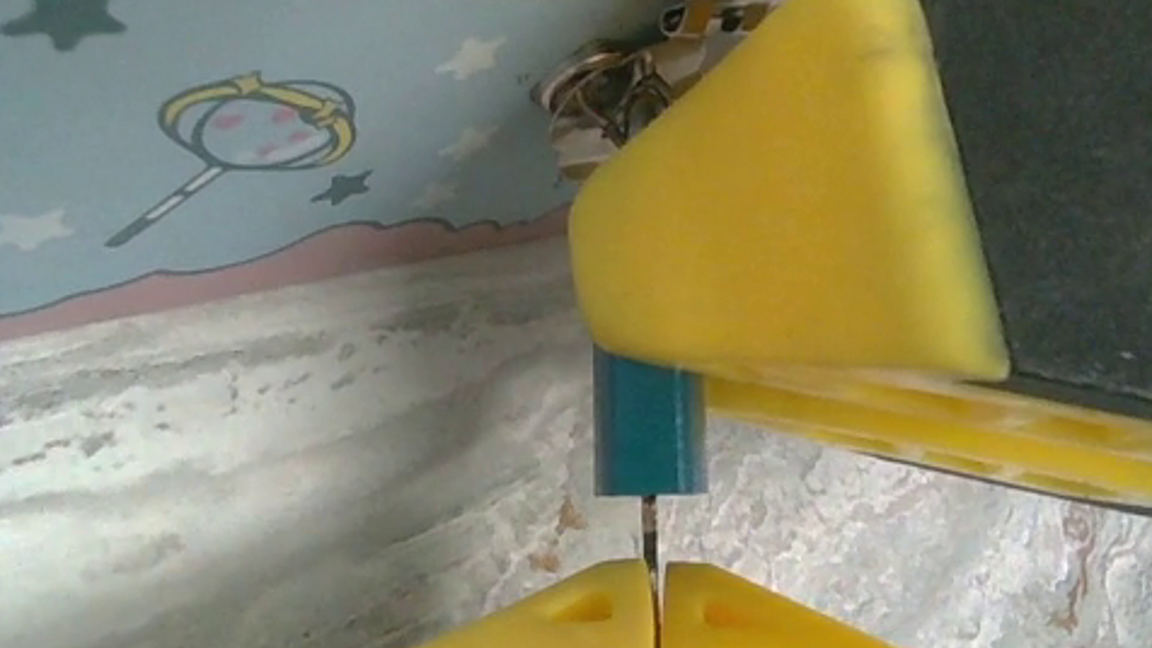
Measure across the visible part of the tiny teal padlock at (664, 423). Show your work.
Real size: about 1.1 cm
Endpoints: (596, 423), (705, 423)
Apparent size = 705 - 596 = 109 px
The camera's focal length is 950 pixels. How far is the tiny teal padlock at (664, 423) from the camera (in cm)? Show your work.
Distance from the camera = focal length * real size / apparent size = 950 * 1.1 / 109 = 9.6 cm
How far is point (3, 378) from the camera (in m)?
0.09
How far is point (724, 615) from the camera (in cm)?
8.1
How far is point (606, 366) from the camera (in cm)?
9.3
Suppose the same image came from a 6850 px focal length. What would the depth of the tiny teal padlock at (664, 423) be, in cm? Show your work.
Distance from the camera = focal length * real size / apparent size = 6850 * 1.1 / 109 = 69.1 cm
